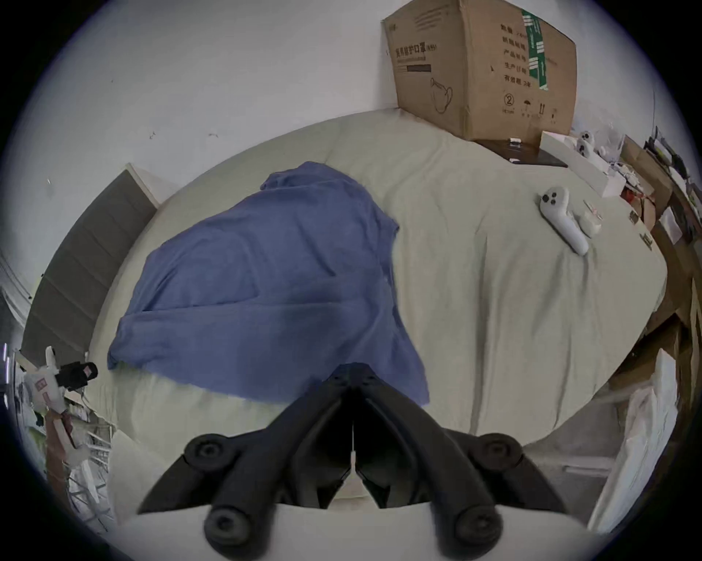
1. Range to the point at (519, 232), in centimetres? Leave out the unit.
22.3
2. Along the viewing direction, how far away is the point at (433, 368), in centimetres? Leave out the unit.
16.1
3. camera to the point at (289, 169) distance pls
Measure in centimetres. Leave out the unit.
45.6
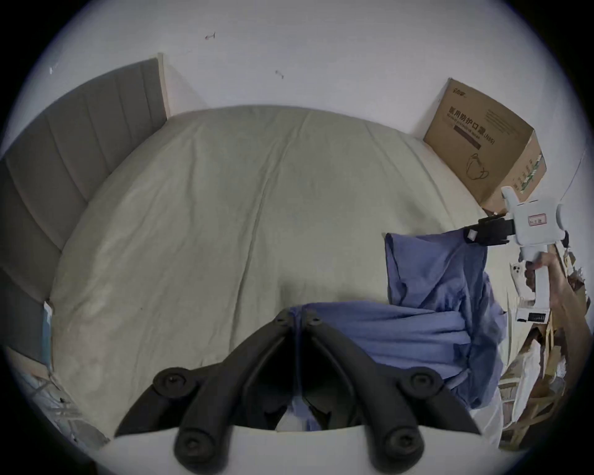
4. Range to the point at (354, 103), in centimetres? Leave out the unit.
69.2
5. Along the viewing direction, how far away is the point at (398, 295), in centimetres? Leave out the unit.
22.6
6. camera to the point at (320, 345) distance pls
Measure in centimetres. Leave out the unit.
7.1
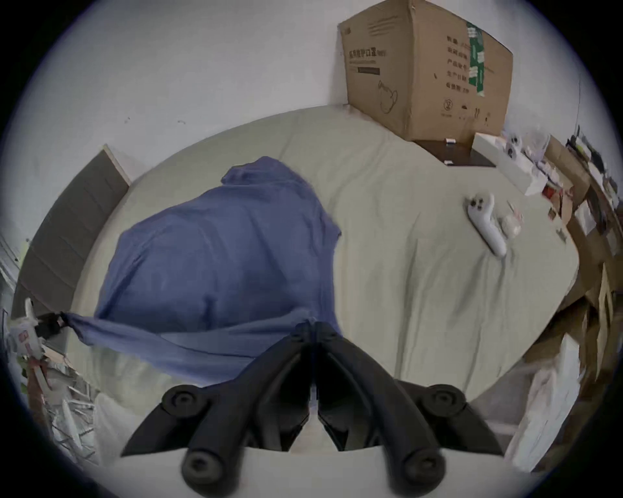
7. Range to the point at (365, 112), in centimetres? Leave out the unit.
65.0
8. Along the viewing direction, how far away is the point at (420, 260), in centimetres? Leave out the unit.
23.4
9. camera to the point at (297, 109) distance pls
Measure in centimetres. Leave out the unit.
80.2
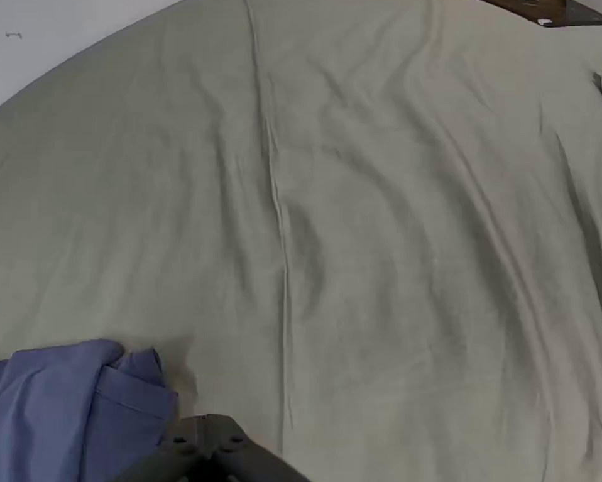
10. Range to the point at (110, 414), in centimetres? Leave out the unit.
16.9
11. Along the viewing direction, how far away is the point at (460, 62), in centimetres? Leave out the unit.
35.9
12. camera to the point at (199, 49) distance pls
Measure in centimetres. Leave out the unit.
51.4
